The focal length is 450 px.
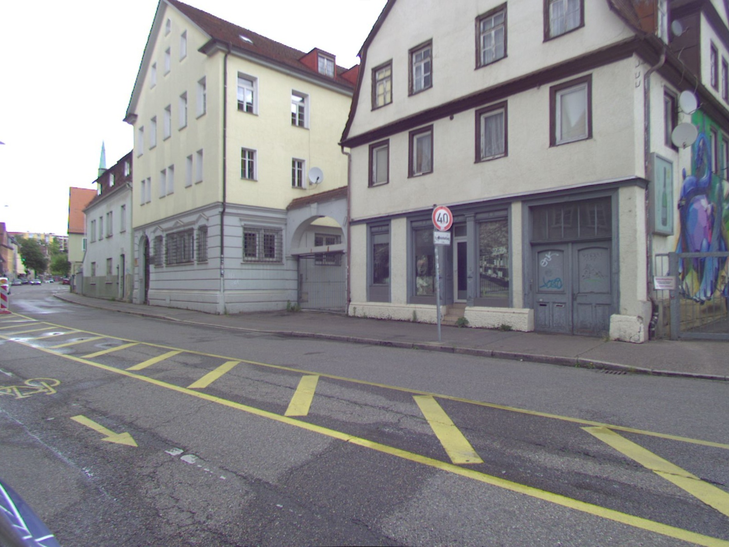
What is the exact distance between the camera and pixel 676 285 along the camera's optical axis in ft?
34.1

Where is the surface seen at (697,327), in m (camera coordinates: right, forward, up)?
(9.29, 12.62, -1.45)

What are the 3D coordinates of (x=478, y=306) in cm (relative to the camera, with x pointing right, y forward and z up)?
(334, 1334, -93)

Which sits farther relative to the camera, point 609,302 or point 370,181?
point 370,181

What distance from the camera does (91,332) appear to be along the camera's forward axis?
14.1 m

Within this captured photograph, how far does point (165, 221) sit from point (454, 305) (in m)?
16.1

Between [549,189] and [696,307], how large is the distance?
543 centimetres

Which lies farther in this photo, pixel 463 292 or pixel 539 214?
pixel 463 292

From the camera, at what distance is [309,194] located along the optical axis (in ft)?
70.8

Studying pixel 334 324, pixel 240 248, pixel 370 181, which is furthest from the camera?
pixel 240 248

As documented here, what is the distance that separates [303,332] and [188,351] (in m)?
4.09

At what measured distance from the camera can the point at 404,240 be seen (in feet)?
50.7

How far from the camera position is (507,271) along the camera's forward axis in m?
12.9

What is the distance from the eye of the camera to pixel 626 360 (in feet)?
28.0

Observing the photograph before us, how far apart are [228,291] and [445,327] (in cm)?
972

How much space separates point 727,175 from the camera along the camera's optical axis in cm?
1603

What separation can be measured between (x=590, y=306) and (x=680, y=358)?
2779 millimetres

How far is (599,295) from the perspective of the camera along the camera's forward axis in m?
11.1

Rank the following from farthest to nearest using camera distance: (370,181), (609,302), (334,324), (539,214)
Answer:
(370,181)
(334,324)
(539,214)
(609,302)

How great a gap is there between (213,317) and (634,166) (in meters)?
15.7

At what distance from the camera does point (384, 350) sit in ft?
34.5

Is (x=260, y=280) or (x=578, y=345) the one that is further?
(x=260, y=280)

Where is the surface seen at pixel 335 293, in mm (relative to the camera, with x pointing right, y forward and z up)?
(-1477, 22734, -965)
